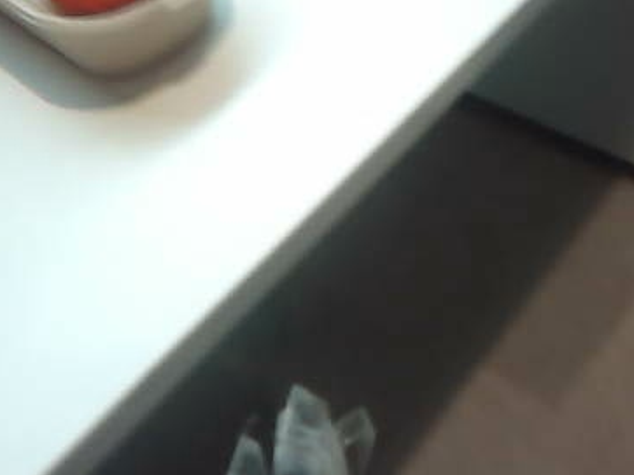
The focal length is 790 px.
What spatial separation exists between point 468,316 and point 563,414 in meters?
0.166

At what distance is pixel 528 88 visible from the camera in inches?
44.04

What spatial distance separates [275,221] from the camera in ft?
1.109

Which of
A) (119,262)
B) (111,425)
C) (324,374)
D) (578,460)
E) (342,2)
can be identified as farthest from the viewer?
(324,374)

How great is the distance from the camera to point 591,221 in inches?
43.80

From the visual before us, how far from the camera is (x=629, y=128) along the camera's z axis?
3.513 feet

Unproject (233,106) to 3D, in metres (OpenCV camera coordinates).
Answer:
(-0.040, -0.063, 0.375)

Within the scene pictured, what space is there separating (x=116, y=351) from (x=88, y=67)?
145 millimetres

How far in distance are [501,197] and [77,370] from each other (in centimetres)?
91.8

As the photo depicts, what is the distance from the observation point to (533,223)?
3.667 feet

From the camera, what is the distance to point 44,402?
11.85 inches

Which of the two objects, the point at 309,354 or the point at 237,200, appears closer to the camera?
the point at 237,200

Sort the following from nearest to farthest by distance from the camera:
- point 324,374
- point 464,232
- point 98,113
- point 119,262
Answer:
1. point 119,262
2. point 98,113
3. point 324,374
4. point 464,232

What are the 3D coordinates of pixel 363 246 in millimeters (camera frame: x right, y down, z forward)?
(65, 12, 1118)

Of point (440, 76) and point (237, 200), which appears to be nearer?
point (237, 200)

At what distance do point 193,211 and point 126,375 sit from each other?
0.249 ft

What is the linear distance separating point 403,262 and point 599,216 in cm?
28.8

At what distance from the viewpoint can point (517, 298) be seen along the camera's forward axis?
105.7 cm

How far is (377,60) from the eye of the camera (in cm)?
38.8

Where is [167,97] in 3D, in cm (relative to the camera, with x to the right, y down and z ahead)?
(-7.2, -6.7, 38.0)

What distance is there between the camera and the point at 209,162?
35.8 cm

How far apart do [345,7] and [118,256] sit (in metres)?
0.178

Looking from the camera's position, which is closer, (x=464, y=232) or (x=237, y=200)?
(x=237, y=200)
